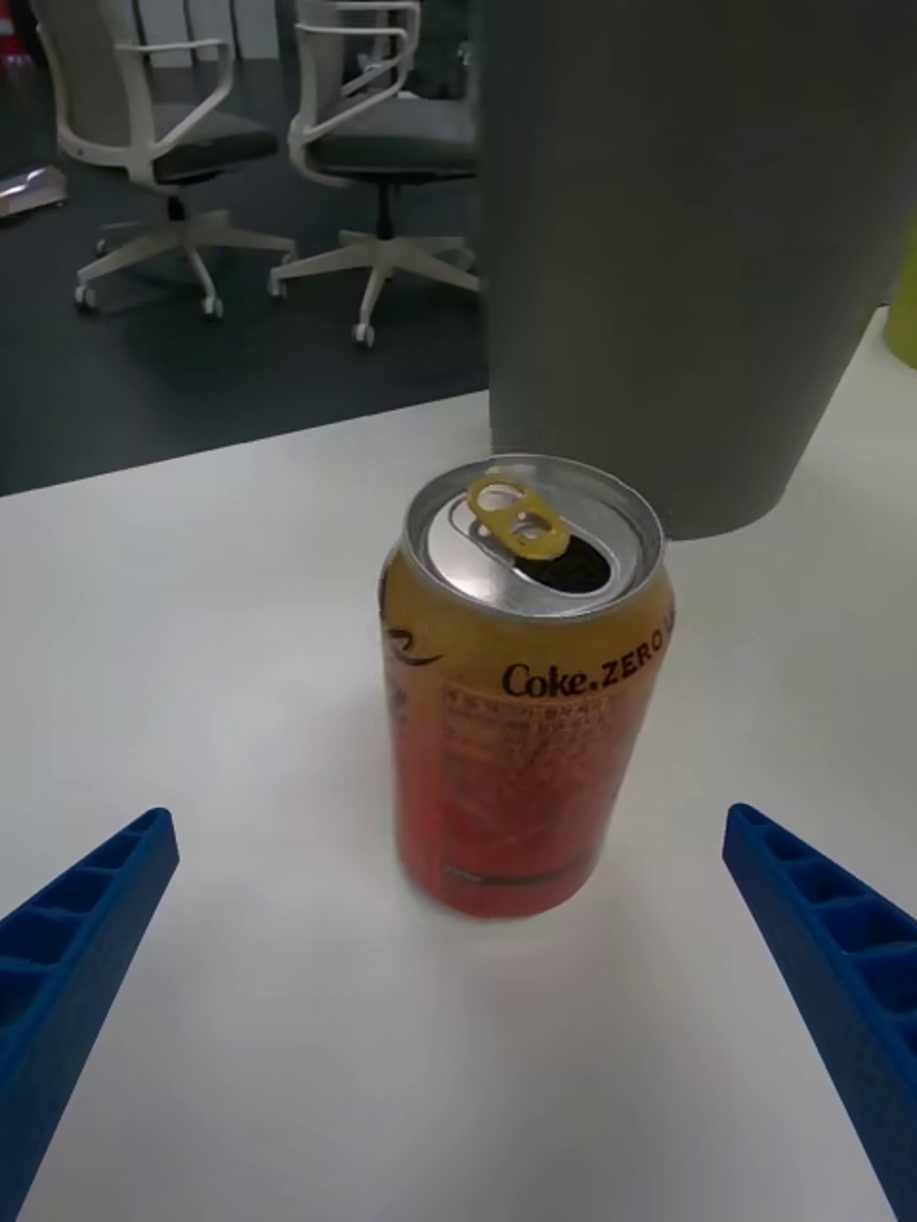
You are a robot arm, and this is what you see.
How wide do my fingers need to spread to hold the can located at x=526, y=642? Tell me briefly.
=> From the image, the width of the can located at x=526, y=642 is estimated at 5.8 centimetres.
